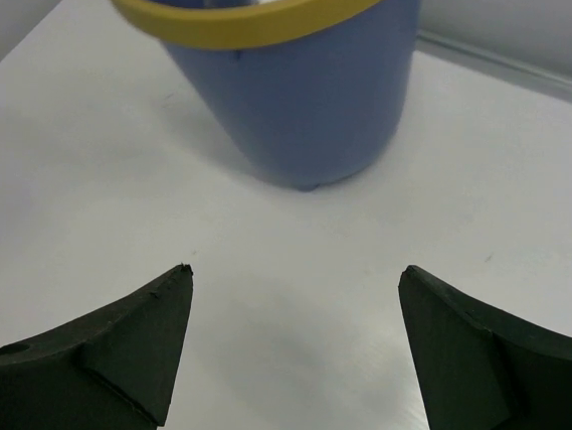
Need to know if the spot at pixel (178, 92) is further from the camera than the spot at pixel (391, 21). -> Yes.
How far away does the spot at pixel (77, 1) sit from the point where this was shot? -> Roughly 28.5 inches from the viewpoint.
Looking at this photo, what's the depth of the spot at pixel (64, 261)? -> It's 20.1 inches away.
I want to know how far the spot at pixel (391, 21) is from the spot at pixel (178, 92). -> That's roughly 15.8 inches.
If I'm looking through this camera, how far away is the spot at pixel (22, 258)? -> It's about 20.8 inches away.
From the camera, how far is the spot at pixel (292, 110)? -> Depth: 12.0 inches.
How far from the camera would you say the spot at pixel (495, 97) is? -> Roughly 18.4 inches.
